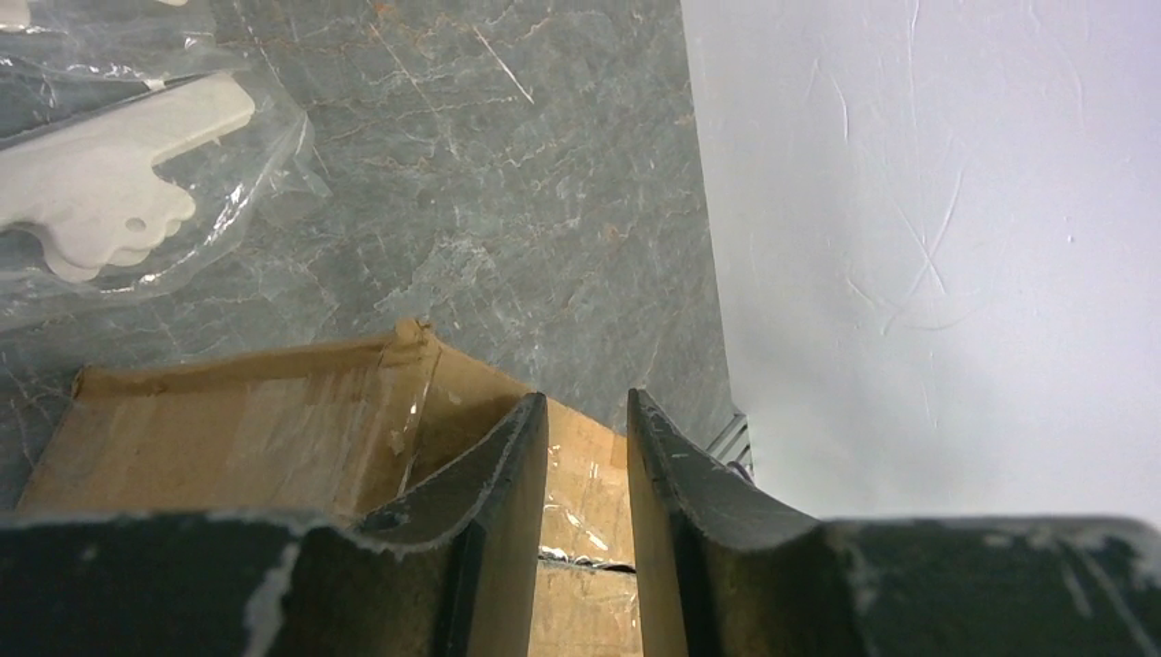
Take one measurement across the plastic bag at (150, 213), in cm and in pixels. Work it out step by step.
Real size ≈ 6.8 cm
Edges: (118, 104), (173, 287)
Size in pixels = √((173 - 118)² + (287 - 104)²) = 191 px
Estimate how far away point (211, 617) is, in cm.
3.1
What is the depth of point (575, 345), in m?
0.47
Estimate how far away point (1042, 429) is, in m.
0.64
